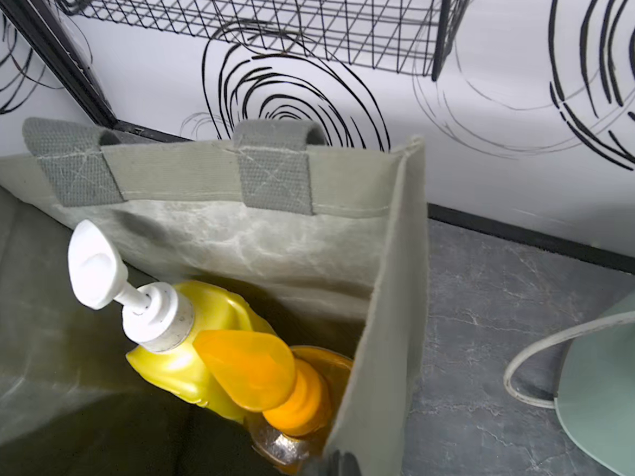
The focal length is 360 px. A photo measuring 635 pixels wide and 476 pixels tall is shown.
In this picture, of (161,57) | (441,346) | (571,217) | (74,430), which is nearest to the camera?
(74,430)

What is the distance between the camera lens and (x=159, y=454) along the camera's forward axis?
0.34 meters

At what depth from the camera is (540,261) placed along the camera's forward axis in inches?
17.24

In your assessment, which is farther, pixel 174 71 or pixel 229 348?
pixel 174 71

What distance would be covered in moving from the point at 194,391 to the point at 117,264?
0.279 ft

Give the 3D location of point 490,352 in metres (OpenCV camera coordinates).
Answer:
(0.193, 0.120, 0.393)

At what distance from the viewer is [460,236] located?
0.47 meters

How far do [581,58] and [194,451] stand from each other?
51.0 centimetres

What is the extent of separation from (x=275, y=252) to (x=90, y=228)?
8.9cm

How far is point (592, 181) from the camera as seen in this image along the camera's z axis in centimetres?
39.8

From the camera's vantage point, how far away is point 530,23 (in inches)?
12.76

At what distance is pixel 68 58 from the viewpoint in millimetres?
665

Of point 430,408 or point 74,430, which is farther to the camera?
point 430,408

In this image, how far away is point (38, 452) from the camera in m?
0.23

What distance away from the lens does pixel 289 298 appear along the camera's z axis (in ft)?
0.79

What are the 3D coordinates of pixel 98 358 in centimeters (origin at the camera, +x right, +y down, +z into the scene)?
(-15.6, 8.1, 25.9)

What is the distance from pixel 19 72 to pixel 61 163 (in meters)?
0.60

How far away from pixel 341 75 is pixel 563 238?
1.127 feet

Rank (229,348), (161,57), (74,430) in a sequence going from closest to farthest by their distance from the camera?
1. (229,348)
2. (74,430)
3. (161,57)

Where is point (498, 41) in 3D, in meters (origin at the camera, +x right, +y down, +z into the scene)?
(0.168, -0.168, 0.346)

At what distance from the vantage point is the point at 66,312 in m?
0.24

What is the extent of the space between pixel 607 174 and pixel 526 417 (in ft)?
0.83

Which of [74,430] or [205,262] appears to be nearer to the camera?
[205,262]
